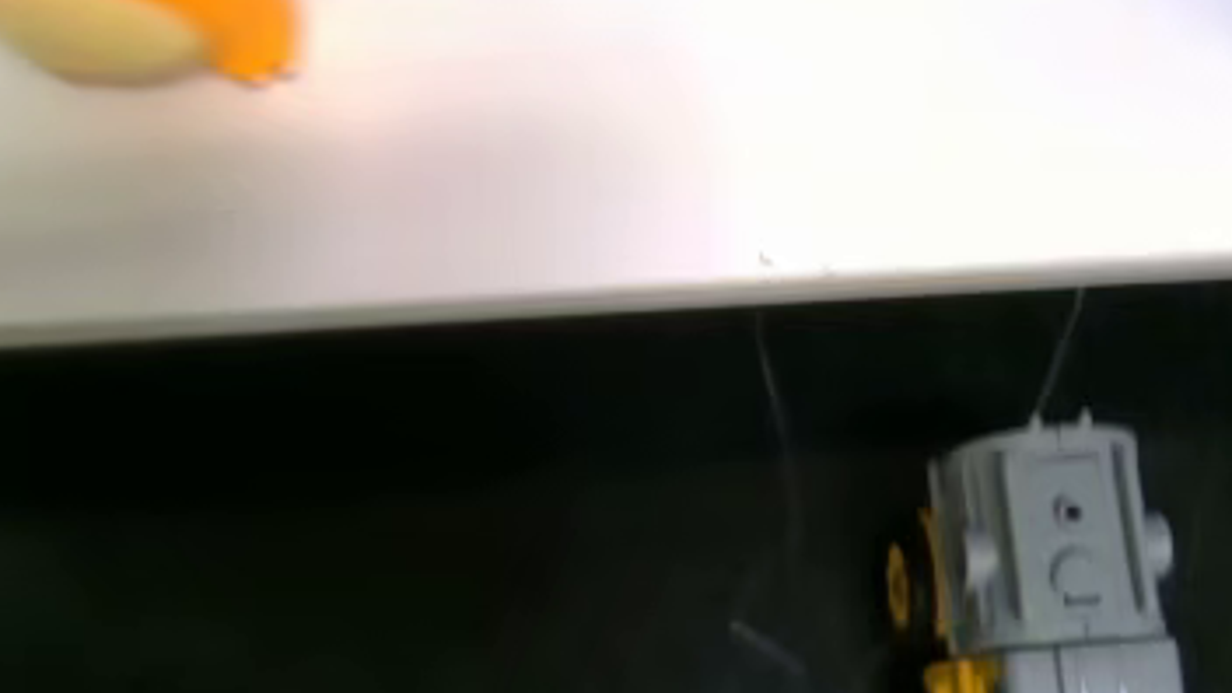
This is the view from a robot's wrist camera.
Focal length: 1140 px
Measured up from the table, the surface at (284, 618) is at 0.000 m.
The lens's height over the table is 0.314 m.
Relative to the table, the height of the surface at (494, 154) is 0.091 m.
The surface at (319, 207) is 0.091 m above the table.
